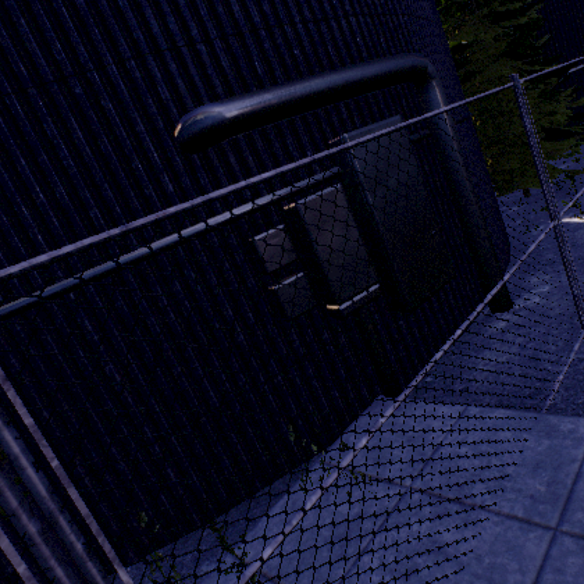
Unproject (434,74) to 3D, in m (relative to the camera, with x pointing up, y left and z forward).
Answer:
(2.99, -1.97, 5.93)

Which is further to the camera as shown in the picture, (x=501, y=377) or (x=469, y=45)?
(x=469, y=45)

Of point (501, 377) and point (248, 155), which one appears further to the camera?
point (501, 377)

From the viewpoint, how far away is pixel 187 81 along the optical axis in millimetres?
4557

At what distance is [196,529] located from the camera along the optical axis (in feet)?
16.4

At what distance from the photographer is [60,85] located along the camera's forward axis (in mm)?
4198

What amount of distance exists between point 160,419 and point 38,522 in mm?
3285

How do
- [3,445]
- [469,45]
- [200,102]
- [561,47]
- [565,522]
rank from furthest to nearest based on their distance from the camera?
1. [561,47]
2. [469,45]
3. [200,102]
4. [565,522]
5. [3,445]

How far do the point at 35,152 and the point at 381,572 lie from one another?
4597mm

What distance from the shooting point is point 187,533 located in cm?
499

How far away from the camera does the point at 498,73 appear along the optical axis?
37.4 feet

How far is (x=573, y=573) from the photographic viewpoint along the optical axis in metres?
2.71

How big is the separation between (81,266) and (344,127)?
3.39 m

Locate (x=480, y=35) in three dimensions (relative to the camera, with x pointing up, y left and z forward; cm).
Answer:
(678, -499, 1129)

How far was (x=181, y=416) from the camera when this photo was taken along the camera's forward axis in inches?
189

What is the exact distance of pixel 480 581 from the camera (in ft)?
9.59

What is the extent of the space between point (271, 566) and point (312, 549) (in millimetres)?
371

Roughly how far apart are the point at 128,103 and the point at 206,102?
76 centimetres

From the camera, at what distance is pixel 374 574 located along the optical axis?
3328 millimetres

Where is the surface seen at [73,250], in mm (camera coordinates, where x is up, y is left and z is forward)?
(154, 802, 1692)

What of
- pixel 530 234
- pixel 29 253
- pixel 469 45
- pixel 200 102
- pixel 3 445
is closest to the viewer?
pixel 3 445

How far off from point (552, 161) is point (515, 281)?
12.3m

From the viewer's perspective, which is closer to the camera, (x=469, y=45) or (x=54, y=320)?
(x=54, y=320)
